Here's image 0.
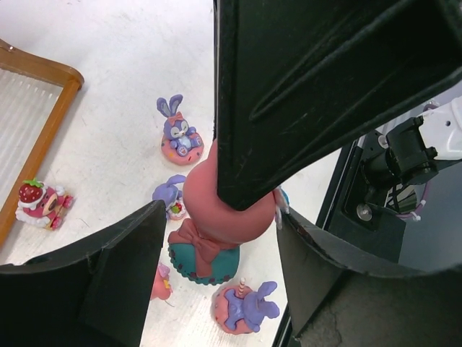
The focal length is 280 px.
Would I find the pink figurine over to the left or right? left
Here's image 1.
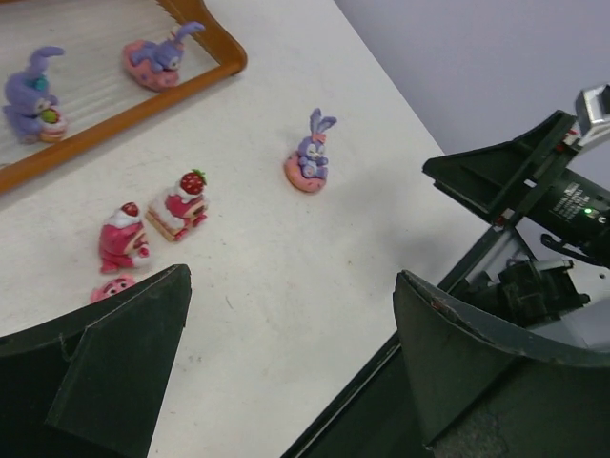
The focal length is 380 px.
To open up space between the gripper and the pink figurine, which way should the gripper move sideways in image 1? right
